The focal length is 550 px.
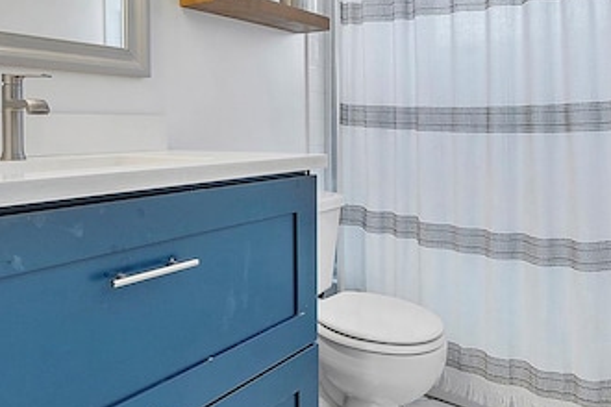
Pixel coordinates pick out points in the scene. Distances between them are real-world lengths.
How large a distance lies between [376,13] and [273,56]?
0.47 metres

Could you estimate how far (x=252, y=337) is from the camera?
1079 millimetres

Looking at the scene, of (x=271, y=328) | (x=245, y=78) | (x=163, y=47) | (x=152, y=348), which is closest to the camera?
(x=152, y=348)

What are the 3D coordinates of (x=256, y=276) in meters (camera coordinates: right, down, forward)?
(-0.09, 0.14, 1.08)

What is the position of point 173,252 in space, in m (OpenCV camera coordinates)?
(-0.21, 0.08, 0.90)

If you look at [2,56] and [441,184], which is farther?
[441,184]

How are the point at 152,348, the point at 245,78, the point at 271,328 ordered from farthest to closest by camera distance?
1. the point at 245,78
2. the point at 271,328
3. the point at 152,348

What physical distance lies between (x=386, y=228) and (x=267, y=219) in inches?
44.4

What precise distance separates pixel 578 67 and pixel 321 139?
0.96 metres

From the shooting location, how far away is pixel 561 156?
1.77 metres

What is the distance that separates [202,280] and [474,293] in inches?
51.1

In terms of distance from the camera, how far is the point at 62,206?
737 millimetres

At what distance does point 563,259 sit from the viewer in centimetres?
181

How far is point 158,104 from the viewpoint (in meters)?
1.52

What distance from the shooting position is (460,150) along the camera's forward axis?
1.95 metres

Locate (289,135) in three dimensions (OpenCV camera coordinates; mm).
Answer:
(-59, -256, 2038)

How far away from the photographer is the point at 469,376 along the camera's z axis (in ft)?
6.72

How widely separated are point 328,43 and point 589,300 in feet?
4.36

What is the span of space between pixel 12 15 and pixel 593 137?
1.63 m

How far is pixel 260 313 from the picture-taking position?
1096 millimetres

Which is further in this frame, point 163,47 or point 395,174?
point 395,174

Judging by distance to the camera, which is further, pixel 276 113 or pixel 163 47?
pixel 276 113

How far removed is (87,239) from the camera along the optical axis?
77 centimetres
